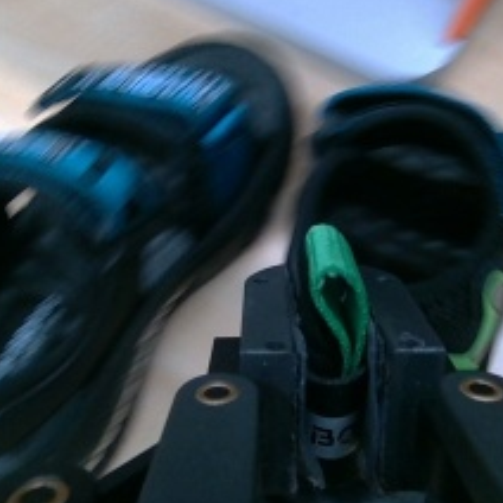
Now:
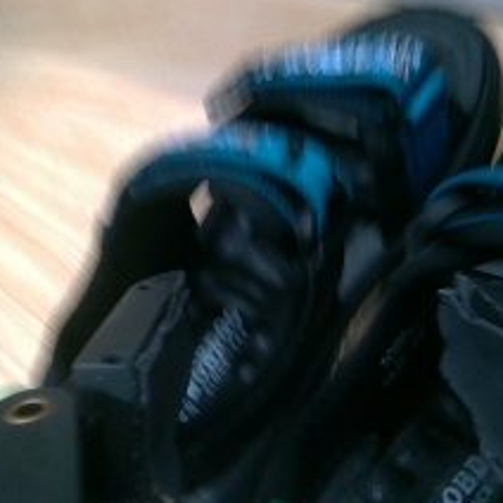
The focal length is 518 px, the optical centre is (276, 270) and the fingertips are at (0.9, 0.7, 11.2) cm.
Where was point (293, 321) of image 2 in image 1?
[92, 309]
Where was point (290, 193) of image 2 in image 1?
[86, 203]
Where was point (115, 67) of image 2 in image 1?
out of view
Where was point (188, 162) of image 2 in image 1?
out of view
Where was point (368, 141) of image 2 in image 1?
[169, 158]
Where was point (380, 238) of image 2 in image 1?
[191, 241]
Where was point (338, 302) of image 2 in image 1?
[140, 293]
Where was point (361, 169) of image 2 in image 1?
[172, 180]
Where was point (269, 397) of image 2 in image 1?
[66, 372]
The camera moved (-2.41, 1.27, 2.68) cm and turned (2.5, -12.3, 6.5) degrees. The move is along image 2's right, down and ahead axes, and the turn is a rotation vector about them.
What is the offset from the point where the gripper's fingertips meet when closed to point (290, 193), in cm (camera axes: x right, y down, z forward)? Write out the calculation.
Match in image 1: (86, 203)
Lens distortion: small
With the camera's turn undone = (86, 203) rotated by (-2.5, 12.3, -6.5) degrees = (200, 243)
Shift in x = 200 − 290 = -90 px
Pixels from centre = 200 − 276 = -76 px
Depth = (focal length × move right − pixels from centre × move ahead) / shift = (518 × (-2.41) − (-76) × 2.68) / (-90) = (-1248.38 − (-203.68)) / (-90) = -1044.7 / (-90) = 11.6 cm
Right of the camera = (x − centre x) × depth / focal length = (290 − 276) × 11.6 / 518 = 0.3 cm
Down from the camera = (y − centre y) × depth / focal length = (193 − 270) × 11.6 / 518 = -1.7 cm
From the fingertips = (right, down, depth) − fingertips = (0.3, -1.7, 11.6) − (0.9, 0.7, 11.2) = (-0.6, -2.4, 0.4) cm
Is that point where the fingertips would close? no
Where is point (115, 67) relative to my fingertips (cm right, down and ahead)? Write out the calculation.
Match in image 1: out of view, so can't triangulate
Depth ≈ 26.9 cm
Right of the camera ≈ -8.5 cm
Down from the camera ≈ -10.6 cm
From the fingertips = (right, down, depth) − fingertips = (-8.5, -10.6, 26.9) − (0.9, 0.7, 11.2) = (-9.4, -11.3, 15.7) cm
Is that point where the fingertips would close? no
